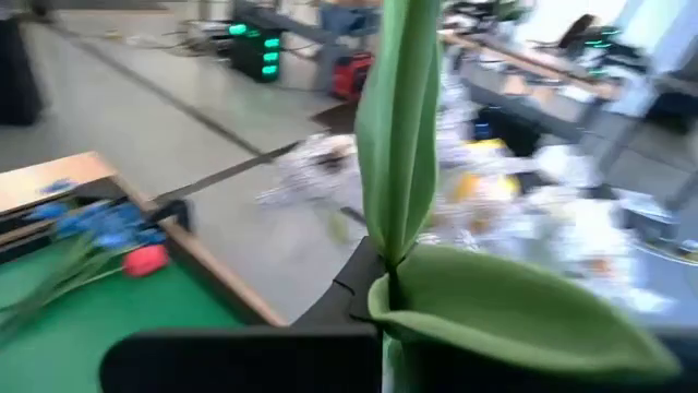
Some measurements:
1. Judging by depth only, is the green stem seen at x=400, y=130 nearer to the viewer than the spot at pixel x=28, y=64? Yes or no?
yes
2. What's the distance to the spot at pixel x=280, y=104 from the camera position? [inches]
123in or so.
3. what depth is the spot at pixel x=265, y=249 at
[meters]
I'd estimate 1.75m.
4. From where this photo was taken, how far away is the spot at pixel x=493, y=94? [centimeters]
Somewhere near 286cm.
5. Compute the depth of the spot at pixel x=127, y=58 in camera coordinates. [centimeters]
Maybe 324cm.
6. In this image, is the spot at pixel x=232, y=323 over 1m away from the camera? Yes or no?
no
